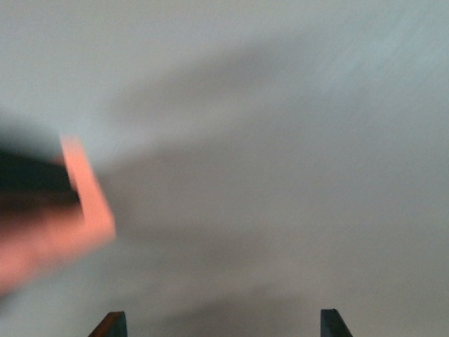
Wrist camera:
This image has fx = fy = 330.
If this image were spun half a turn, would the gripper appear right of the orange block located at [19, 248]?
no

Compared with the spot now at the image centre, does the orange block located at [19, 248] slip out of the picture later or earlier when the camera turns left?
later

